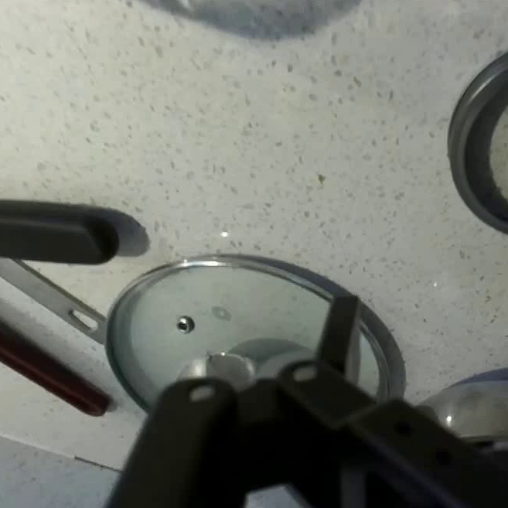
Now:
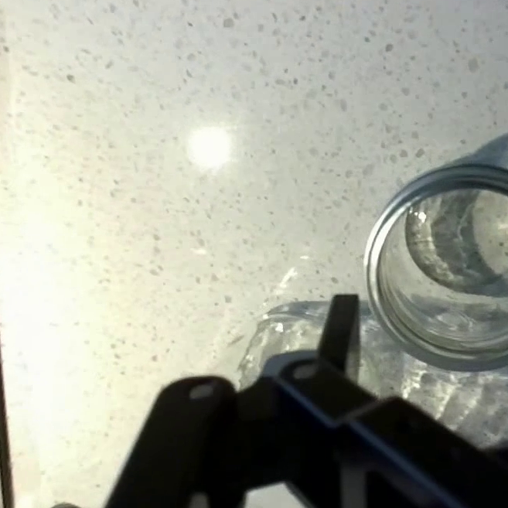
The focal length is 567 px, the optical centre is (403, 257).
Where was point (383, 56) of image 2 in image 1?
out of view
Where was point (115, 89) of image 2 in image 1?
out of view
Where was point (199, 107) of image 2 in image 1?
out of view
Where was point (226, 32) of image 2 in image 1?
out of view
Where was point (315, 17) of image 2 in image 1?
out of view
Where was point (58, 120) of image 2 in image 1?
out of view
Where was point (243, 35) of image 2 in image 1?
out of view
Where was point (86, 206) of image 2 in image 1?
out of view
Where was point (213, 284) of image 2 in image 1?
out of view
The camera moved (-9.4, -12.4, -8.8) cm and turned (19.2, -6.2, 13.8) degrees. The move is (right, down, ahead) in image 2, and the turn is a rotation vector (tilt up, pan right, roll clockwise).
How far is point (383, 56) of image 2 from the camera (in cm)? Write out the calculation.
Same point in image 1: out of view, so can't triangulate
Depth by eye ≈ 27.3 cm
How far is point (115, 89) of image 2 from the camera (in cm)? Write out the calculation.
Same point in image 1: out of view, so can't triangulate
Depth by eye ≈ 28.7 cm
